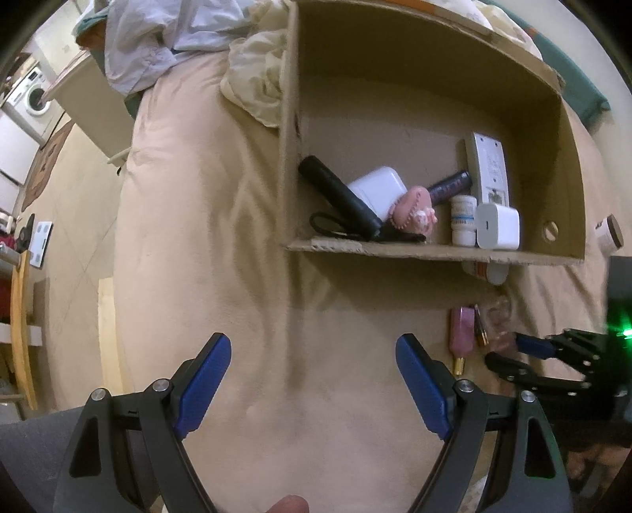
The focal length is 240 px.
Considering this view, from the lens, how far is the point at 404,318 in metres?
0.188

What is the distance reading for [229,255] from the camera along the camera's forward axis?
0.643ft

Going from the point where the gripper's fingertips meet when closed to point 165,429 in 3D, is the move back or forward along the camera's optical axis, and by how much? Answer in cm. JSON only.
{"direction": "back", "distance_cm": 8.2}

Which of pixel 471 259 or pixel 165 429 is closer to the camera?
pixel 165 429

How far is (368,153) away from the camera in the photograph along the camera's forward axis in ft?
0.664

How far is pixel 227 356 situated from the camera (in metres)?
0.109

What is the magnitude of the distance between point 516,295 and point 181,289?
0.332 meters

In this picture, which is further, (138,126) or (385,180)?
(138,126)

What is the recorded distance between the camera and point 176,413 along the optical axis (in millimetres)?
59

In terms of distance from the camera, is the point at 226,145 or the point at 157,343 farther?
the point at 226,145

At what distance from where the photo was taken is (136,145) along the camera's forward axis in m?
0.233

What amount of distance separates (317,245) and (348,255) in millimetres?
89

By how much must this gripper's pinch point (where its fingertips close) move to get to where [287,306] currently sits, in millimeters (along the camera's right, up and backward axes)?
(-20, 6, -57)

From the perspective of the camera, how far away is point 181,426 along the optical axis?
58mm

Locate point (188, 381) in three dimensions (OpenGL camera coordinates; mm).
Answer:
(-45, -41, -74)

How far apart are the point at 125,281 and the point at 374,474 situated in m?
0.297

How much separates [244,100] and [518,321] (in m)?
0.386

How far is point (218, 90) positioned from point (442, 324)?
0.388 m

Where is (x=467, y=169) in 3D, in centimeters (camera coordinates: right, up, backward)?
(16.3, 10.5, -20.4)

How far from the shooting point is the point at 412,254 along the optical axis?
114 mm

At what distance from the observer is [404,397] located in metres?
0.171

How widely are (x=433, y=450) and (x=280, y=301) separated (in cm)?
19.9

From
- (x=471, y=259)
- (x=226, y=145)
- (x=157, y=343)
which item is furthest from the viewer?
(x=226, y=145)

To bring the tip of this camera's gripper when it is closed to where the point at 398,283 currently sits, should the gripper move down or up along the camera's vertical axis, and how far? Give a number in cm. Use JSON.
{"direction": "up", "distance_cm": 2.2}

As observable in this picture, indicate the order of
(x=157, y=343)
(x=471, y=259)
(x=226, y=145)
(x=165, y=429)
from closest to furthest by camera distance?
1. (x=165, y=429)
2. (x=471, y=259)
3. (x=157, y=343)
4. (x=226, y=145)

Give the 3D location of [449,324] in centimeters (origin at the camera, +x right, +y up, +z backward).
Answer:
(12.1, -4.9, -18.8)

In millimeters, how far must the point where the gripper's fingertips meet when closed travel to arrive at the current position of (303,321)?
56
